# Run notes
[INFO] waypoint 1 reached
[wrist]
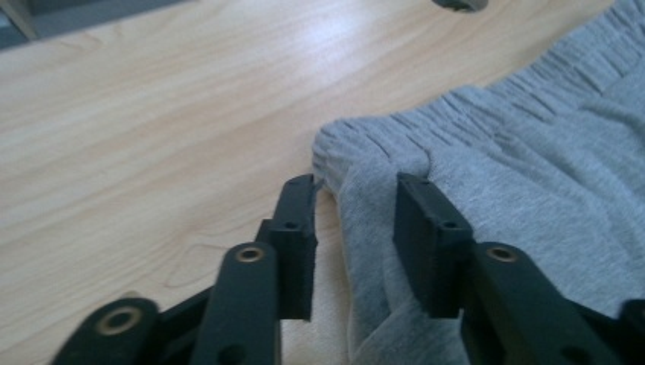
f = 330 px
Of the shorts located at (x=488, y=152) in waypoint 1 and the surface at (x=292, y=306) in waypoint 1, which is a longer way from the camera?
the shorts located at (x=488, y=152) in waypoint 1

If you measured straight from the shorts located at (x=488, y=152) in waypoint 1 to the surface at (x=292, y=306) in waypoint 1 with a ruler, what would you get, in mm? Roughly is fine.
119 millimetres

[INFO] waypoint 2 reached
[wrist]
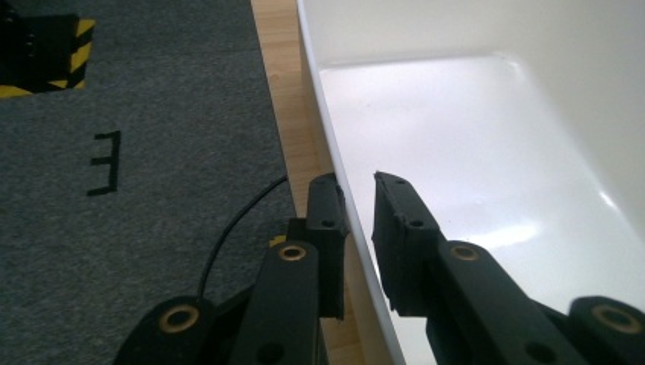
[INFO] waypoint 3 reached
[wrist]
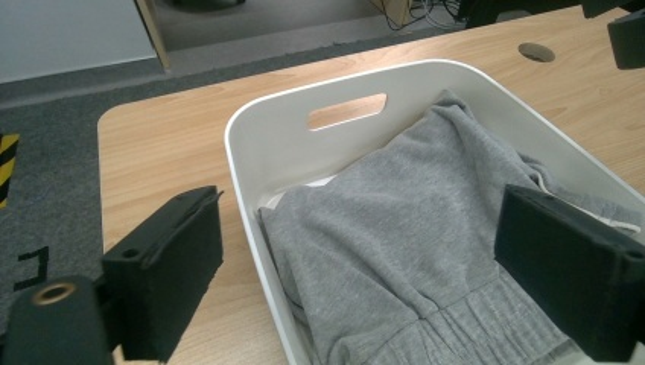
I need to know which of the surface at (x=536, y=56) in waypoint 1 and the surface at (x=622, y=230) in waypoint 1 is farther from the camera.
the surface at (x=536, y=56) in waypoint 1

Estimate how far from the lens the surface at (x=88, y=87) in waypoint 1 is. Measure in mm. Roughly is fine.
190 millimetres

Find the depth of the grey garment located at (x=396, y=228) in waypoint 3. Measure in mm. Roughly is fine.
221 millimetres

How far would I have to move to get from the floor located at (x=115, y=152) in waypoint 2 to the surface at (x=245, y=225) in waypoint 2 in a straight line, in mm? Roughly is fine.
422 millimetres

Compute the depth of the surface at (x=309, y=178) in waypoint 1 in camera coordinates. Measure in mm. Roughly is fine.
114 millimetres

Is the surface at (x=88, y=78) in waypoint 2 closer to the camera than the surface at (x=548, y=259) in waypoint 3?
no

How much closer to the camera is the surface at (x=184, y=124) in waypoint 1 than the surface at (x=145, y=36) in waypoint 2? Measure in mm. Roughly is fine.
931 millimetres

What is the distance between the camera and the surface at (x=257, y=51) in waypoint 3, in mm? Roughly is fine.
1481 millimetres

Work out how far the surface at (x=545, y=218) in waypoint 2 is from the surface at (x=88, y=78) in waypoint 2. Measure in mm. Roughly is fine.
1223 millimetres

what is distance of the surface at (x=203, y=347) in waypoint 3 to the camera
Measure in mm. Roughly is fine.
213 millimetres

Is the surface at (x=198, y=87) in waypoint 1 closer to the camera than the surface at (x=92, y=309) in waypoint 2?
yes

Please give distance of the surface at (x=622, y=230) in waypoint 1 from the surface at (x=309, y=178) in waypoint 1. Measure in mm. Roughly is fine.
112 millimetres

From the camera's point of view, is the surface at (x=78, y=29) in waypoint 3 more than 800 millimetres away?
yes

